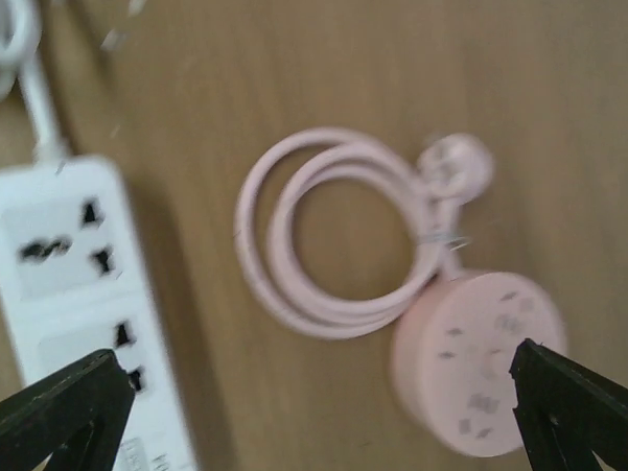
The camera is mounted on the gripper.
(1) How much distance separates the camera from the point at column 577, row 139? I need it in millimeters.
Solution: The point at column 577, row 139 sits about 286 millimeters away.
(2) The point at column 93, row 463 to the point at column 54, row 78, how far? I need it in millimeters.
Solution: They're about 169 millimeters apart.
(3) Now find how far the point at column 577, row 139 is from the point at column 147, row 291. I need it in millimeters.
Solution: Approximately 296 millimeters.
